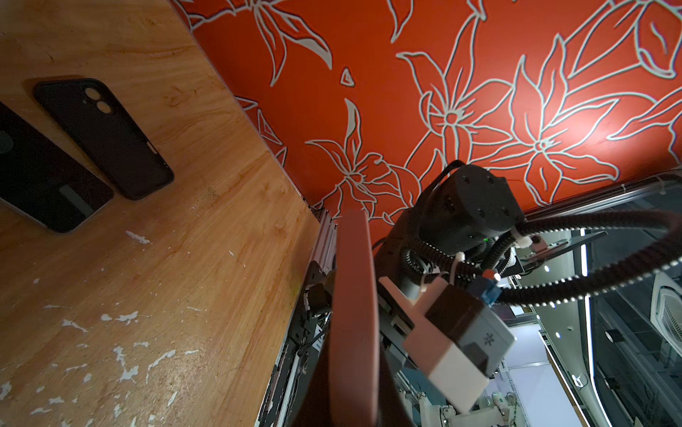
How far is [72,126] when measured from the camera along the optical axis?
0.284m

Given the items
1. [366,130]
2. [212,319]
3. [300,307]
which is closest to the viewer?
[212,319]

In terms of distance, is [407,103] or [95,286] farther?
[407,103]

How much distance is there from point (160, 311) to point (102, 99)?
278mm

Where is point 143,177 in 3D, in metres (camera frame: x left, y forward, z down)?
(0.285, 0.335, -0.036)

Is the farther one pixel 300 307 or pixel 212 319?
pixel 300 307

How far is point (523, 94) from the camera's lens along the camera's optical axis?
570mm

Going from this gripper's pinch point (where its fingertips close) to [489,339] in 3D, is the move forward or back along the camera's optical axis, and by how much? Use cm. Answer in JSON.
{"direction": "forward", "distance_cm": 2.2}

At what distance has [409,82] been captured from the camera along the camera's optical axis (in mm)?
588

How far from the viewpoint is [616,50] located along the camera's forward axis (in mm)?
506

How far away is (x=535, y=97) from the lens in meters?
0.571

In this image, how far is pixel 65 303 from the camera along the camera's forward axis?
0.239 metres

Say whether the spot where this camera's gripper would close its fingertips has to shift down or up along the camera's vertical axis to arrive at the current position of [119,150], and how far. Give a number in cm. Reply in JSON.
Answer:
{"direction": "up", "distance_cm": 11.9}

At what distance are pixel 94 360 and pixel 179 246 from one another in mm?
142

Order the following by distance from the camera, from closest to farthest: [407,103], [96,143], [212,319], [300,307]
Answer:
[96,143] < [212,319] < [300,307] < [407,103]

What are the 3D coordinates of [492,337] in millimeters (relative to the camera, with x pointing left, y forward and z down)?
(-71, 116, 60)

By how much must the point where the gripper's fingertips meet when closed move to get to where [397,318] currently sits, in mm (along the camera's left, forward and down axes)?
(-40, 89, 30)

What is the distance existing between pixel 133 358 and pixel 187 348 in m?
0.059

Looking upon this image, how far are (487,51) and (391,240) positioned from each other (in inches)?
20.94

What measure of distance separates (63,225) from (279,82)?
50.8cm

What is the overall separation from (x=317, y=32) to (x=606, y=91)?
0.676 meters

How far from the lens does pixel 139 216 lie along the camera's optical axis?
320 mm

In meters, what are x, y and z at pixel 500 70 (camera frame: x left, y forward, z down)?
(-0.355, 0.551, -0.289)

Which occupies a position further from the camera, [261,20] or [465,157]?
[465,157]

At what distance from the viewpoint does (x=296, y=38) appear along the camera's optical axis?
0.569 metres

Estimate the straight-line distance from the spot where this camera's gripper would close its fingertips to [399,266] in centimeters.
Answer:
13.1

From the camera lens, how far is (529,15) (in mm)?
494
